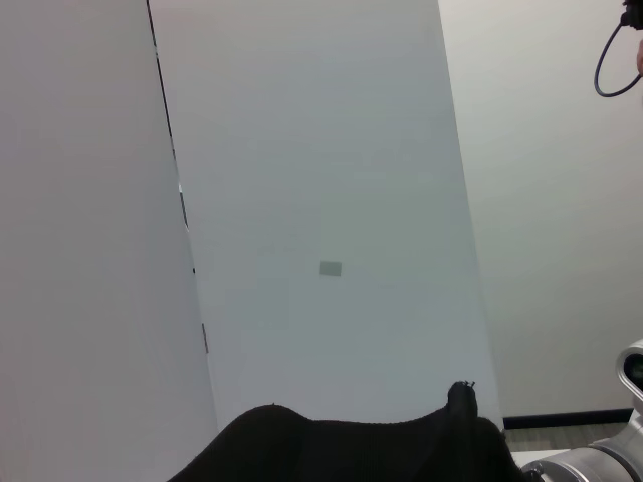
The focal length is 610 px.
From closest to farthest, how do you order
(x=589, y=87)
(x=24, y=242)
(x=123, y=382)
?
(x=24, y=242) → (x=123, y=382) → (x=589, y=87)

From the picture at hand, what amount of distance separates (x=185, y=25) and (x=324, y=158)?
27.8 cm

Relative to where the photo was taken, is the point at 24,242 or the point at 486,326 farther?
the point at 486,326

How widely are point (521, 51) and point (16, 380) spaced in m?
2.22

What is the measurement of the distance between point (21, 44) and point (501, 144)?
2.03 meters

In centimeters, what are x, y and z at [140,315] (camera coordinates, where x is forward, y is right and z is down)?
(74.4, -21.1, 8.7)

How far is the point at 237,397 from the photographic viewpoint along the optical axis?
901 millimetres

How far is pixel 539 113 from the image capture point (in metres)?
2.32

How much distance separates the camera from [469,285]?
0.83 meters

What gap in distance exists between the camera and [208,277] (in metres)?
0.90

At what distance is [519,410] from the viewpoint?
247.7 cm

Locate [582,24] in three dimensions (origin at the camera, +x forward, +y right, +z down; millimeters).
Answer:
(2260, 977, -804)

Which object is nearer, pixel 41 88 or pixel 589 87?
pixel 41 88

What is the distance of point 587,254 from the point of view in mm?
2349

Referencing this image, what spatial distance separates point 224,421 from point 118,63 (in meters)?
0.52

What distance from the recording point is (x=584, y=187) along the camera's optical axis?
232.2 cm

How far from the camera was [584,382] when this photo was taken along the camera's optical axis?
2418 mm

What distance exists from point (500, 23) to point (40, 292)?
216.6 centimetres

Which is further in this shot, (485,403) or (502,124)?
(502,124)

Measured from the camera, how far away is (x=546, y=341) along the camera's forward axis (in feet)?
7.94

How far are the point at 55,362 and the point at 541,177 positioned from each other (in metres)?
2.11

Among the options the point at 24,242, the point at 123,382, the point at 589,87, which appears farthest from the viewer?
the point at 589,87

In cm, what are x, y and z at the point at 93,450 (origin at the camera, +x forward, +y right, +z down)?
(62.5, -22.3, 20.9)
